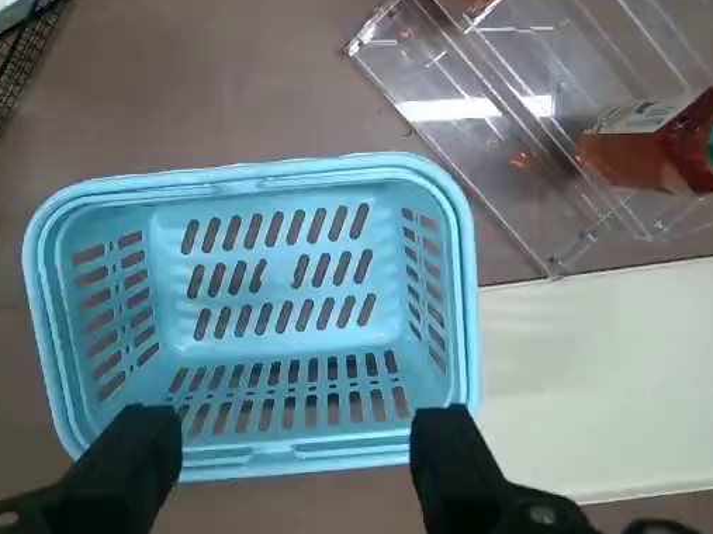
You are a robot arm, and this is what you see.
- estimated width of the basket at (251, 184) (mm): 321
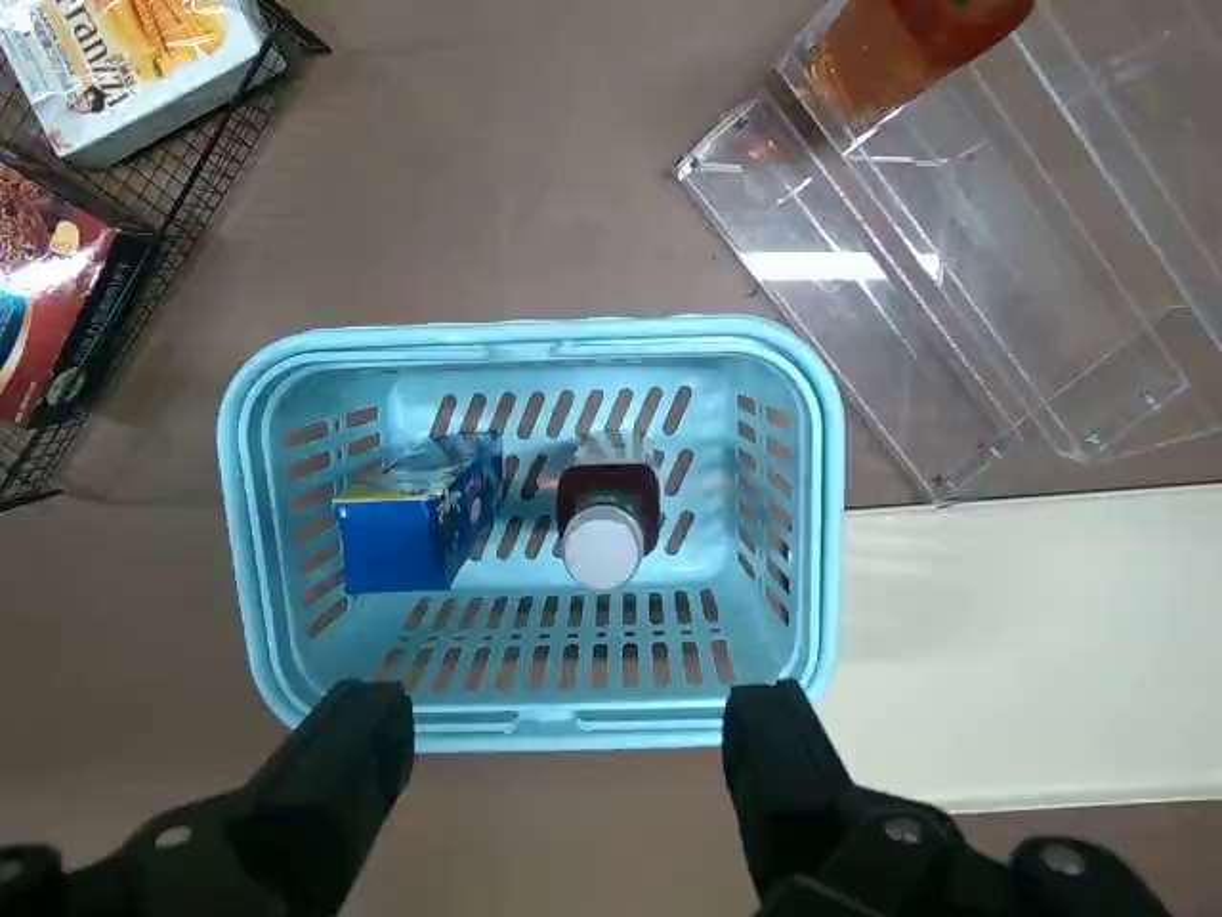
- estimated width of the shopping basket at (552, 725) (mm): 322
